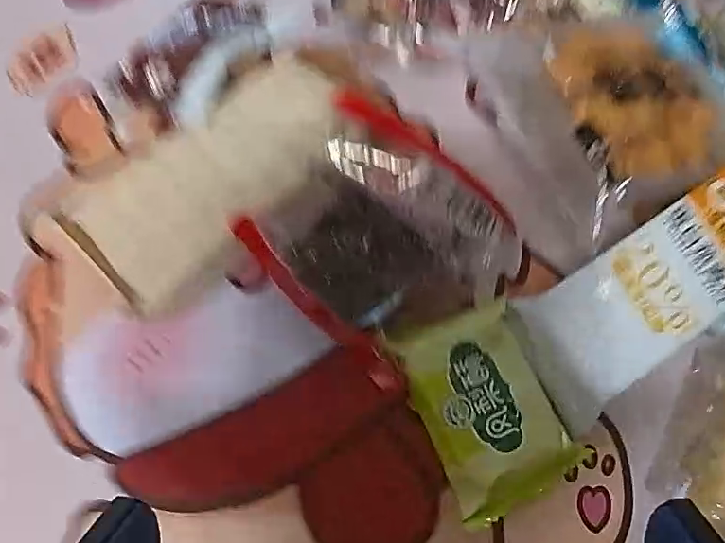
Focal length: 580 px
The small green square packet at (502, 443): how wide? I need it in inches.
1.5 in.
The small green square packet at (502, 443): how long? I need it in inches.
2.5 in.
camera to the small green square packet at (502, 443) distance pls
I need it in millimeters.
177 mm.
